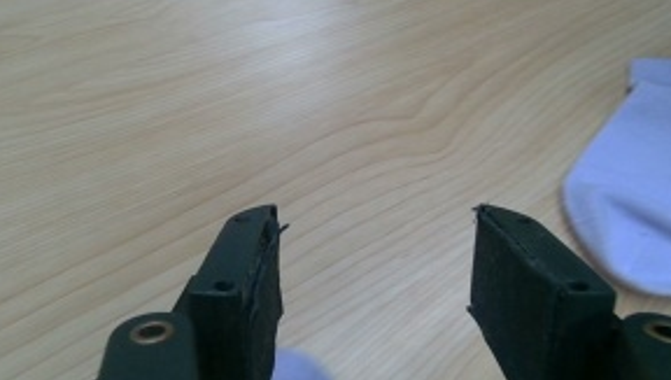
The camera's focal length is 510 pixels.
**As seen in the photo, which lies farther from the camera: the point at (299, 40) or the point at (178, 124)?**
The point at (299, 40)

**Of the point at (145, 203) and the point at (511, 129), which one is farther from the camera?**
The point at (511, 129)

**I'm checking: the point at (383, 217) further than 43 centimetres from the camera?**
No

